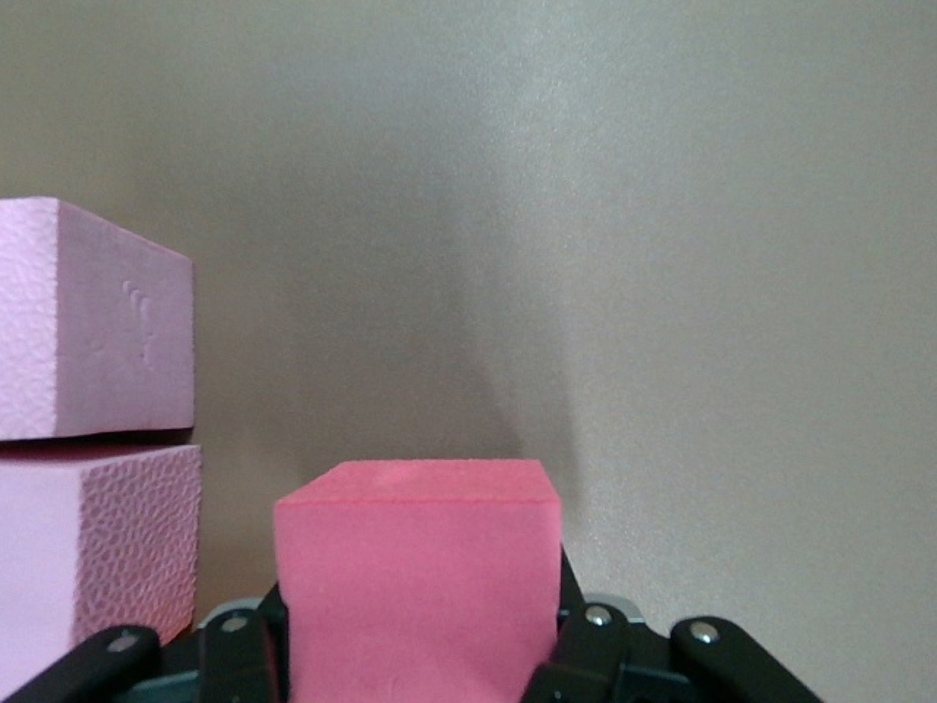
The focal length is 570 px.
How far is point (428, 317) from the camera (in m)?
0.197
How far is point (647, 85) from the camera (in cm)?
20.2
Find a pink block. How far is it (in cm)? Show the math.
Location: (417, 564)
Edges: (280, 581), (558, 581)
Span in pixels = 558 - 280 = 278 px
Physical span ≈ 5.8 cm
Depth = focal length * physical span / span in pixels = 570 * 5.8 / 278 = 11.9 cm
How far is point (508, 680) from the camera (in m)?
0.117
